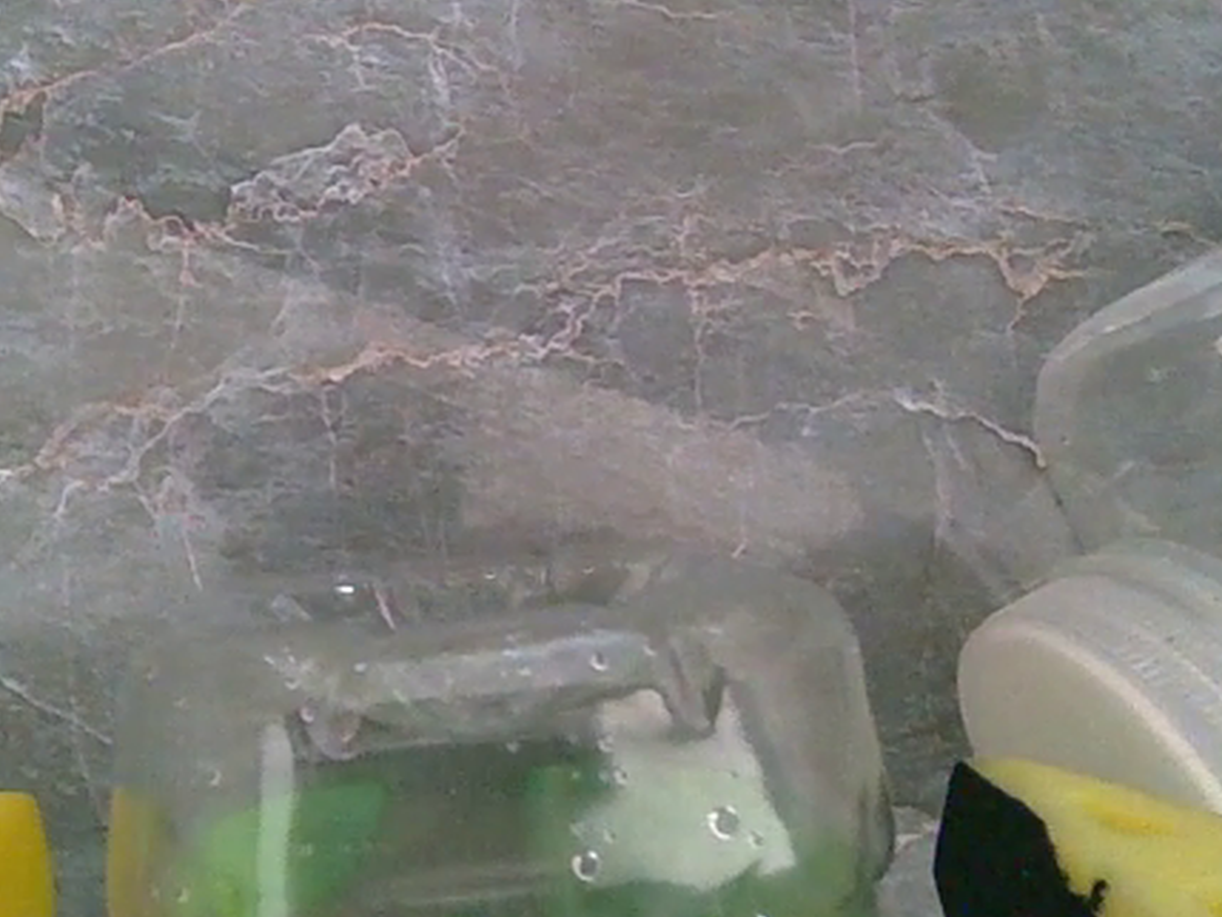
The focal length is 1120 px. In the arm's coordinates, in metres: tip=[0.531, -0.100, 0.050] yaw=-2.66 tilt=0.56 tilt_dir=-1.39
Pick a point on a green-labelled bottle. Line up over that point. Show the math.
Green-labelled bottle: at (491, 855)
Where the gripper would land: (490, 818)
Offset right in the picture ≈ -0.004 m
Offset up in the picture ≈ 0.005 m (measured parallel to the ground, though from here the point appears below the landing spot)
Picture right, in the arm's axes = (cos(yaw), sin(yaw)) = (cos(-2.66), sin(-2.66)) = (-0.886, -0.463)
Picture up, in the arm's axes = (-sin(yaw), cos(yaw)) = (0.463, -0.886)
Move = offset right × picture right + offset up × picture up = -0.004 × (-0.886, -0.463) + 0.005 × (0.463, -0.886) = (0.006, -0.003) m
Goal = tip + move = (0.531, -0.100) + (0.006, -0.003) = (0.537, -0.103) m
Length of the move = √(0.006² + (-0.003)²) = 0.007 m
Already lined up (within 0.02 m)? 0.007 < 0.02, so yes
